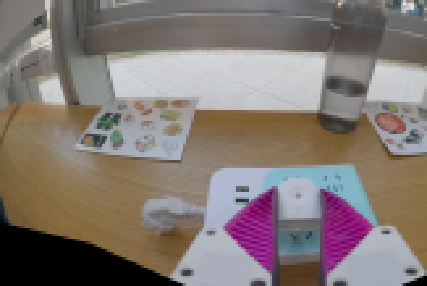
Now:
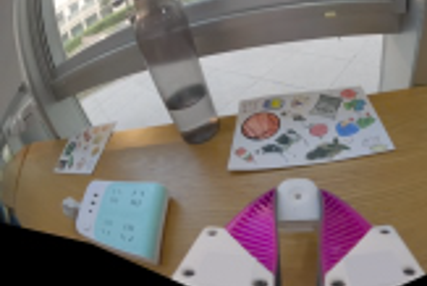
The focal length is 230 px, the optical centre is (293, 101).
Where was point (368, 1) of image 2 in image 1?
out of view
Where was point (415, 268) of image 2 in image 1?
on the gripper
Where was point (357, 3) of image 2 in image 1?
out of view
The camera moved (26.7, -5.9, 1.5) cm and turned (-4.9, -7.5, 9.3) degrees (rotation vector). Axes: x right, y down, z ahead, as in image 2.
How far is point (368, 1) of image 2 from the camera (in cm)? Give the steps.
Match in image 1: out of view, so can't triangulate
Depth ≈ 33.9 cm
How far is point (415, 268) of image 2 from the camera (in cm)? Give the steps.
Match in image 1: it moves with the camera, so can't triangulate
Depth ≈ 6.0 cm
